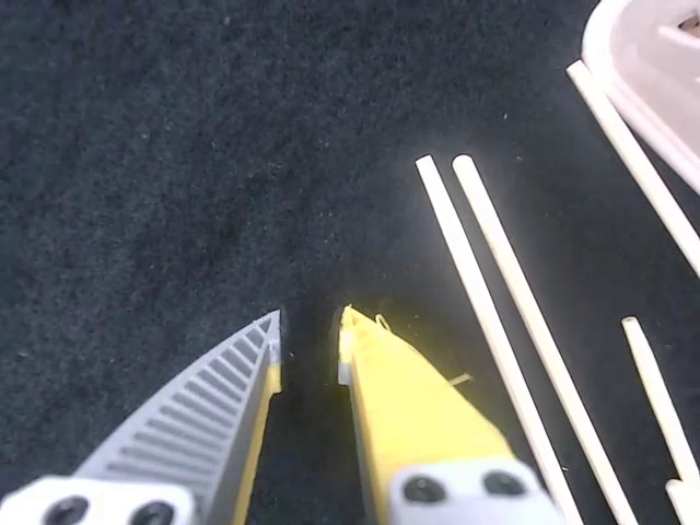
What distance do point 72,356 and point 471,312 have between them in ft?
0.366

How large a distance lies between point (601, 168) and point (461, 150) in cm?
4.5

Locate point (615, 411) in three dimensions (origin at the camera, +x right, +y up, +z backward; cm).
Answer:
(8.7, -4.9, -15.8)

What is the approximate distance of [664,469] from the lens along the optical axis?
160 mm

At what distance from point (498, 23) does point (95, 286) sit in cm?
13.6

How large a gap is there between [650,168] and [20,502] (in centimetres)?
17.5

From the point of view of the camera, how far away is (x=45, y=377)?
0.131 metres

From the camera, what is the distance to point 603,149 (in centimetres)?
15.3

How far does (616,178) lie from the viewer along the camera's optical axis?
0.154 m

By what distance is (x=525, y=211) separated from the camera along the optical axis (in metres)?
0.150

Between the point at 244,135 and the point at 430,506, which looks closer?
the point at 430,506

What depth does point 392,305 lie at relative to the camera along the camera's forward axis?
0.145 meters

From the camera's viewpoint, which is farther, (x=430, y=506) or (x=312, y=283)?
(x=312, y=283)

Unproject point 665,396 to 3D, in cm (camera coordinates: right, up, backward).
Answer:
(10.5, -4.5, -15.9)

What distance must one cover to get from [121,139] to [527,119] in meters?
0.116

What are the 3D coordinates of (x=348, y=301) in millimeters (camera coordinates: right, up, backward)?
(3, -13, -143)

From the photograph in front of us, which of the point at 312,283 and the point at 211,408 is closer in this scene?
the point at 211,408

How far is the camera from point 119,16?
131 millimetres

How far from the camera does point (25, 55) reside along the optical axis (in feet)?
0.421

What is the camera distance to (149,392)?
13.5 centimetres

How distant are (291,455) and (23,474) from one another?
70mm
